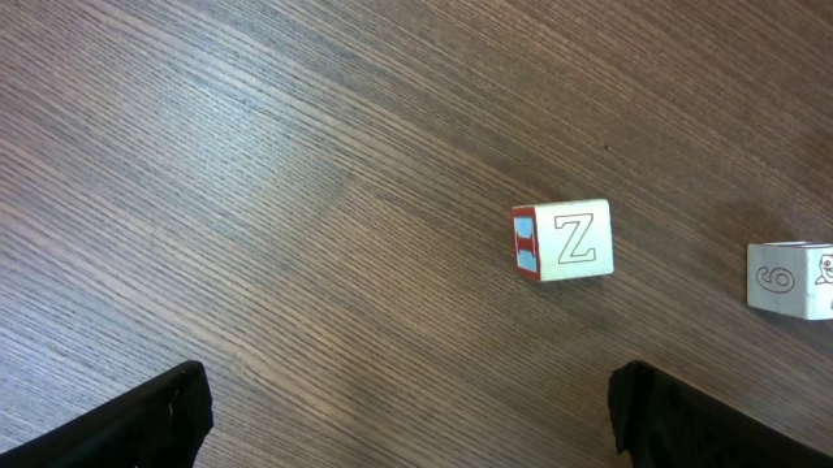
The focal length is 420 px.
Operator: Is the pale cube at pixel (562, 229) less than 6 cm from the gripper's fingertips?
Robot: no
